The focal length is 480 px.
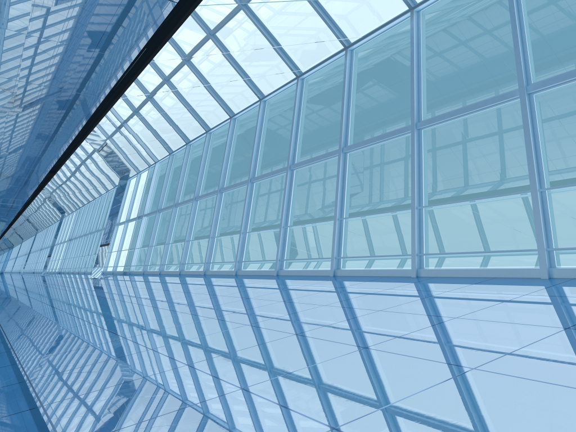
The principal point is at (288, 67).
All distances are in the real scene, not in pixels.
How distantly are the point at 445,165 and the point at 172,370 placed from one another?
52.6 m

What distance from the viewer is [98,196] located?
30.4 meters

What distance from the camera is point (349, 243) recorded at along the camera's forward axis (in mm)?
41930

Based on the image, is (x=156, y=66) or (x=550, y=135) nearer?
(x=156, y=66)

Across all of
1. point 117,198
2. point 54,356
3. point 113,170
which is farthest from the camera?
point 117,198

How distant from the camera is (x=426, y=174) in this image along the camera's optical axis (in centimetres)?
5081

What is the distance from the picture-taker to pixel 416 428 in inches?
82.2

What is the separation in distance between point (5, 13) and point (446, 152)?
5248cm

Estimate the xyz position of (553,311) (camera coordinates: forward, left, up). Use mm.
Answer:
(3777, -2104, -1938)

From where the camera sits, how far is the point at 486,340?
325 centimetres

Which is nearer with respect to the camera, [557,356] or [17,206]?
[557,356]

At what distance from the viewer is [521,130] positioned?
56271mm

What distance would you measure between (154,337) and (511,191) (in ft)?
185

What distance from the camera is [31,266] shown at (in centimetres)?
4988

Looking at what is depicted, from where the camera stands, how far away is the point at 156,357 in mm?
4108

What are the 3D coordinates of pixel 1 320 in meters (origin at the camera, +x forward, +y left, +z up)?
(8.66, 5.21, -4.60)

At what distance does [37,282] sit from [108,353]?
78.4 ft

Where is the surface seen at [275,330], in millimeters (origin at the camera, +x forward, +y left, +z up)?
(4534, 115, -2503)

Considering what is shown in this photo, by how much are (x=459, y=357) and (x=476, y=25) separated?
6084 centimetres

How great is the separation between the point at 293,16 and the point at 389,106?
46.3 m

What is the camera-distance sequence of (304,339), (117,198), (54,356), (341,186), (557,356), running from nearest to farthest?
(557,356) < (304,339) < (54,356) < (341,186) < (117,198)

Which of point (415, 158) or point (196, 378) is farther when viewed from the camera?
point (415, 158)

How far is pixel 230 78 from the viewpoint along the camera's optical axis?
9.95 m
